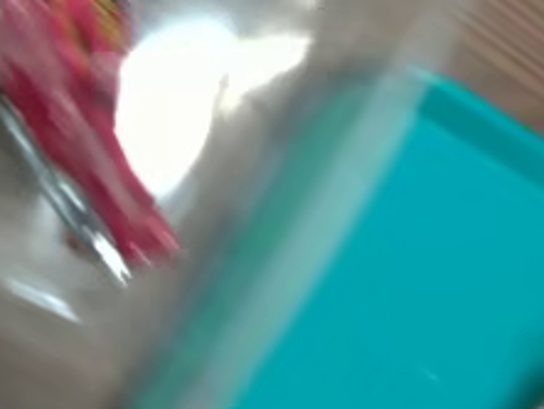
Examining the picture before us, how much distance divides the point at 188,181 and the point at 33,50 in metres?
0.080

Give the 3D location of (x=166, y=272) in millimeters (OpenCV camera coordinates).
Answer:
(-41, 26, 305)

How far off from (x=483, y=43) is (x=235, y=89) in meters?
0.103

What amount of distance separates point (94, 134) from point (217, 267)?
8.4 centimetres

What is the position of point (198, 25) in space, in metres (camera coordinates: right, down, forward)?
(-0.027, -0.064, 0.289)

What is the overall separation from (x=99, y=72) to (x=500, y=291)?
0.198 metres

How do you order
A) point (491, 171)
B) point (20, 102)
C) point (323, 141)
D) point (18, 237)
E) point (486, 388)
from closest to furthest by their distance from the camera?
point (20, 102), point (18, 237), point (323, 141), point (491, 171), point (486, 388)

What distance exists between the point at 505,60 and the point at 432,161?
5.0cm

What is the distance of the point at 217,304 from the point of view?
313 millimetres

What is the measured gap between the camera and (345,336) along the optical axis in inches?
13.11

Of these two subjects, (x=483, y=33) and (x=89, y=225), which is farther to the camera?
(x=483, y=33)

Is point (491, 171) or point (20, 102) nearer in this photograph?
point (20, 102)

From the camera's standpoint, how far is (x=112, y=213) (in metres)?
0.252

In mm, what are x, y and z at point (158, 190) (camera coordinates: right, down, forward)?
(-43, -5, 299)

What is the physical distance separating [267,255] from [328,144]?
0.162 feet

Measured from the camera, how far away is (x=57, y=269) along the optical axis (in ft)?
0.968

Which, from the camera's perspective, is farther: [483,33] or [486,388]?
[486,388]

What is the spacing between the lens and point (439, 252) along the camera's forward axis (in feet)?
1.102

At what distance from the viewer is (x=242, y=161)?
0.304 metres

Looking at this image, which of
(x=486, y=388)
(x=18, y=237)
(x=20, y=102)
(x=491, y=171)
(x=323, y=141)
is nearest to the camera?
(x=20, y=102)

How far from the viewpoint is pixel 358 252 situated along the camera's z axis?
32.6 centimetres

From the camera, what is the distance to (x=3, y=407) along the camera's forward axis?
303mm

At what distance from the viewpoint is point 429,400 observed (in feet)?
1.153
